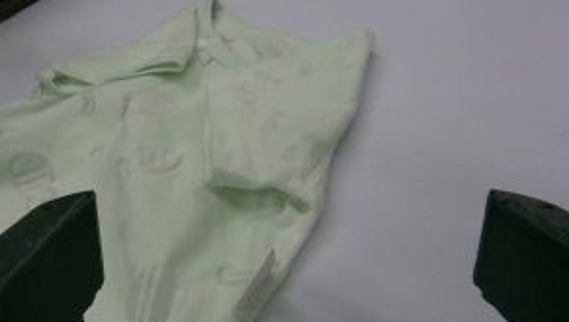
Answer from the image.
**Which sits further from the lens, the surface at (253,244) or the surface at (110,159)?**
the surface at (110,159)

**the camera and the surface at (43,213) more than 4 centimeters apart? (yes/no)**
yes

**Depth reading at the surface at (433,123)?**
19.5 centimeters

